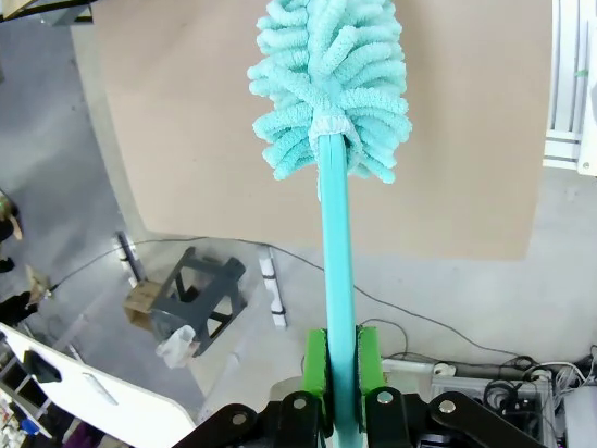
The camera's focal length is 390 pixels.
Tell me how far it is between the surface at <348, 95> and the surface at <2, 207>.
322.2 centimetres
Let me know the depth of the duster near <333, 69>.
13.2 centimetres
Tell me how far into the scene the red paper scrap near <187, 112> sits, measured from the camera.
can't see any red paper scrap
